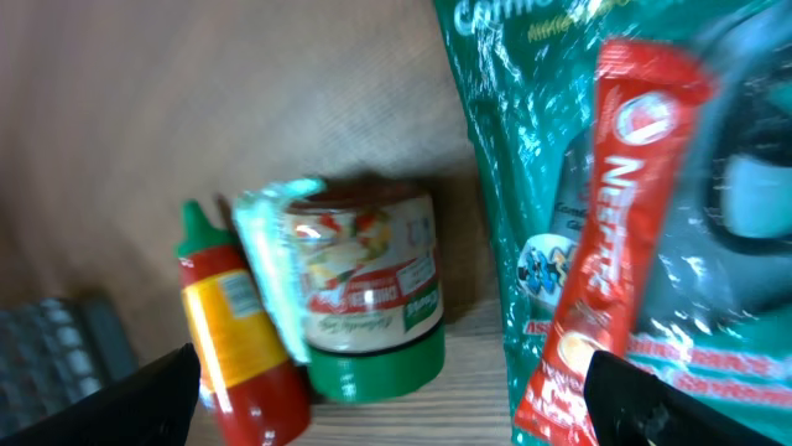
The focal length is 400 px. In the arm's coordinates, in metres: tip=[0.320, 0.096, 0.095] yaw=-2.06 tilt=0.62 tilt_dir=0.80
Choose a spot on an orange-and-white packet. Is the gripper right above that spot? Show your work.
Orange-and-white packet: at (652, 81)
Where the gripper would land: (515, 260)
Error right in the picture ≈ 0.039 m
Error up in the picture ≈ 0.068 m
Picture right, in the arm's axes = (cos(yaw), sin(yaw)) = (cos(-2.06), sin(-2.06)) = (-0.470, -0.883)
Picture up, in the arm's axes = (-sin(yaw), cos(yaw)) = (0.883, -0.470)
Move = error right · picture right + error up · picture up = 0.039 · (-0.470, -0.883) + 0.068 · (0.883, -0.470) = (0.042, -0.066) m
New position = tip + move = (0.320, 0.096) + (0.042, -0.066) = (0.362, 0.030) m
Distance to move = √(0.042² + (-0.066)²) = 0.078 m
Lined up (within 0.02 m)? 0.078 ≥ 0.02, so no
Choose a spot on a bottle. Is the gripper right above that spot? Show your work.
Bottle: at (254, 392)
Where the gripper would land: (515, 260)
Error right in the picture ≈ -0.148 m
Error up in the picture ≈ -0.113 m
Picture right, in the arm's axes = (cos(yaw), sin(yaw)) = (cos(-2.06), sin(-2.06)) = (-0.470, -0.883)
Picture up, in the arm's axes = (-sin(yaw), cos(yaw)) = (0.883, -0.470)
Move = error right · picture right + error up · picture up = -0.148 · (-0.470, -0.883) + (-0.113) · (0.883, -0.470) = (-0.030, 0.184) m
New position = tip + move = (0.320, 0.096) + (-0.030, 0.184) = (0.290, 0.280) m
Distance to move = √((-0.030)² + 0.184²) = 0.186 m
Lined up (within 0.02 m)? 0.186 ≥ 0.02, so no
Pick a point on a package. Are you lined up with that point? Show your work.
Package: at (708, 341)
Where the gripper would land: (515, 260)
Error right in the picture ≈ 0.065 m
Error up in the picture ≈ -0.010 m
Picture right, in the arm's axes = (cos(yaw), sin(yaw)) = (cos(-2.06), sin(-2.06)) = (-0.470, -0.883)
Picture up, in the arm's axes = (-sin(yaw), cos(yaw)) = (0.883, -0.470)
Move = error right · picture right + error up · picture up = 0.065 · (-0.470, -0.883) + (-0.010) · (0.883, -0.470) = (-0.039, -0.053) m
New position = tip + move = (0.320, 0.096) + (-0.039, -0.053) = (0.281, 0.043) m
Distance to move = √((-0.039)² + (-0.053)²) = 0.066 m
Lined up (within 0.02 m)? 0.066 ≥ 0.02, so no
